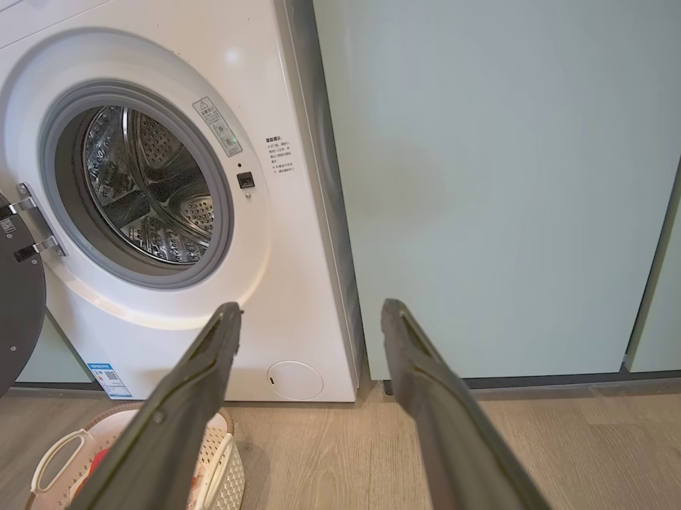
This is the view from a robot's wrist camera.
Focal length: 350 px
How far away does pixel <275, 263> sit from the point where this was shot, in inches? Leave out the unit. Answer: 21.1
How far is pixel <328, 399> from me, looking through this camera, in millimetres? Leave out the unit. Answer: 684
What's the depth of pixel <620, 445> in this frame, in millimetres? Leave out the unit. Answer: 578
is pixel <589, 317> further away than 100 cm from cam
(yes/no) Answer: no
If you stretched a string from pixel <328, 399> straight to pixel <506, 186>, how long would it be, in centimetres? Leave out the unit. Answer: 49.1
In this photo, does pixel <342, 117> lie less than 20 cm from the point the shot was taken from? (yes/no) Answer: no
